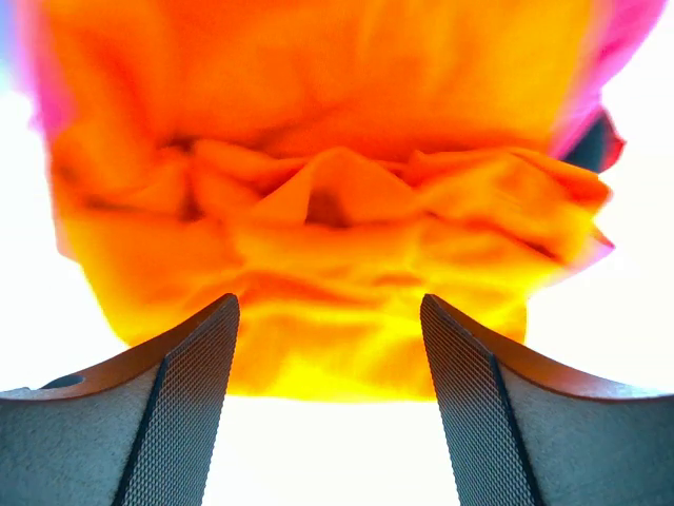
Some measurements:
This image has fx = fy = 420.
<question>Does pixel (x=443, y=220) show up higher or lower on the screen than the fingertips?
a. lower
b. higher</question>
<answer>b</answer>
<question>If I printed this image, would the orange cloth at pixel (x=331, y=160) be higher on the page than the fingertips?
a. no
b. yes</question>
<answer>b</answer>
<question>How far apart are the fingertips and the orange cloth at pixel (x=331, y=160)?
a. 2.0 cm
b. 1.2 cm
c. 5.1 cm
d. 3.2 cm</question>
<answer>c</answer>
